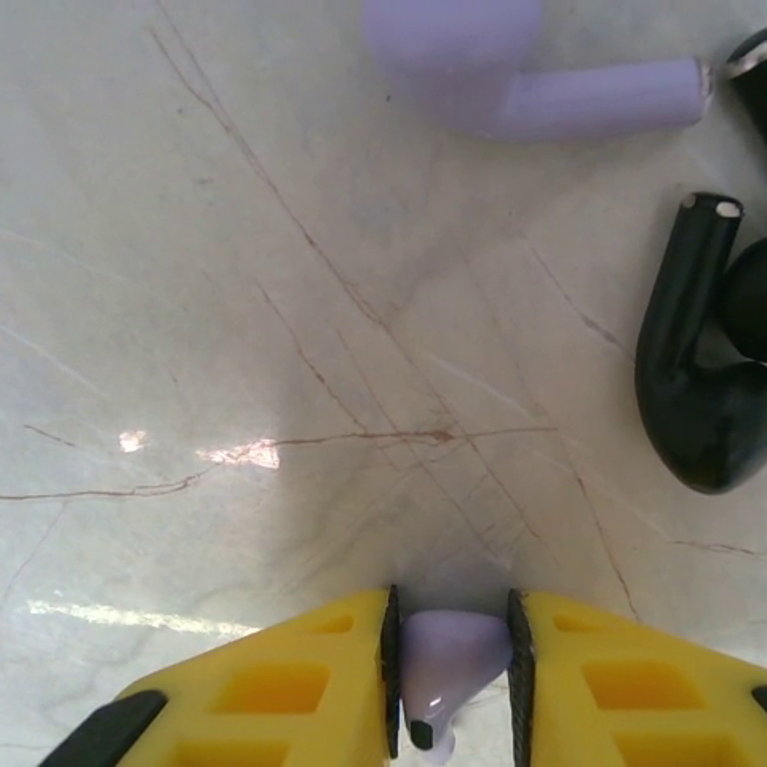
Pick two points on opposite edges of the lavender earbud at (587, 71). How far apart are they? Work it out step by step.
Real span ≈ 3.1 cm
Edge pixels: (382, 71), (708, 71)
Apparent span = 708 − 382 = 326 px
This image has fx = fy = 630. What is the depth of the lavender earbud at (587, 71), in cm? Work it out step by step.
Distance = focal length × real span / apparent span = 630 × 3.1 / 326 = 6.0 cm
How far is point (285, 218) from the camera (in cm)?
7.0
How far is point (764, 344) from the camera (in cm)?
6.6
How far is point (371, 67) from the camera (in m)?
0.063
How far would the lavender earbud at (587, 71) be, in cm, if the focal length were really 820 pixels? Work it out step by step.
Distance = focal length × real span / apparent span = 820 × 3.1 / 326 = 7.8 cm
